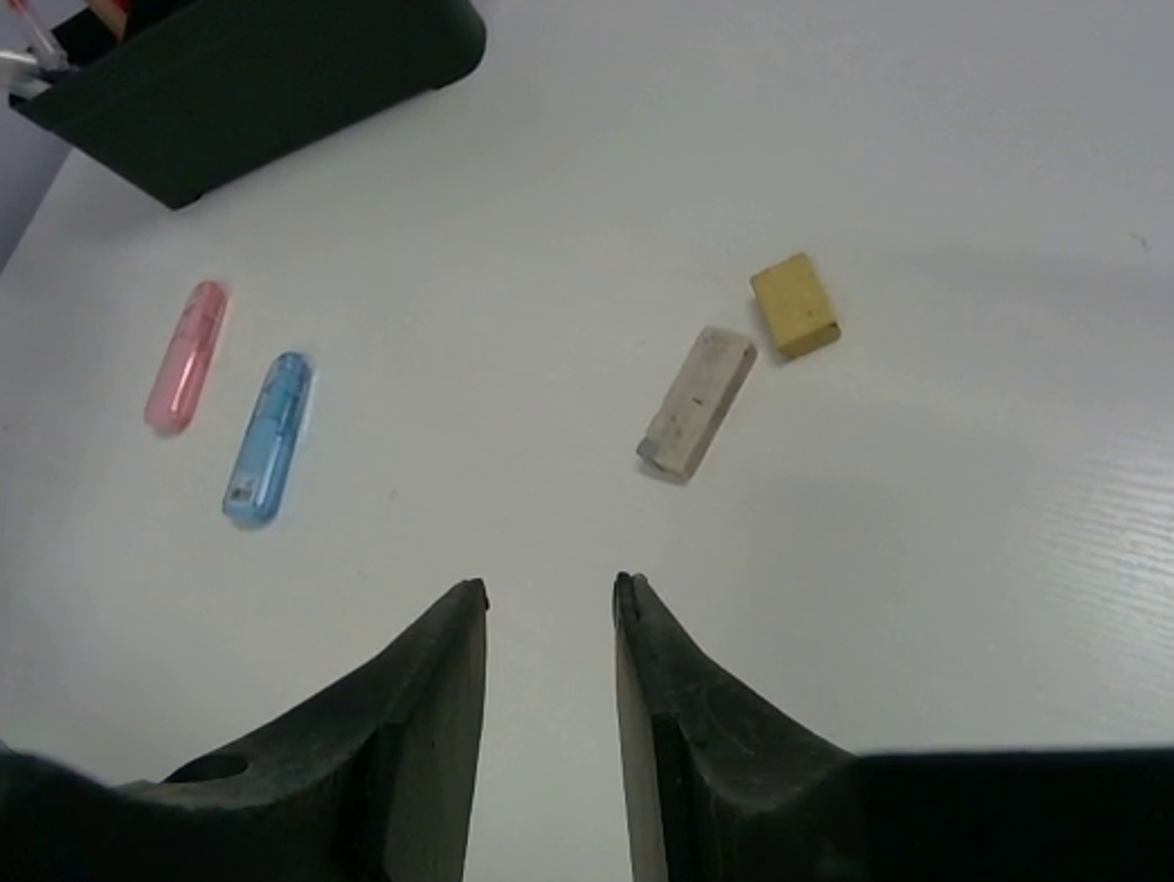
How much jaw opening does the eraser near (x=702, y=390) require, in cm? Roughly 2.2 cm.
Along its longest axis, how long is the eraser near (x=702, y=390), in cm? I'd put the eraser near (x=702, y=390) at 5.7 cm.
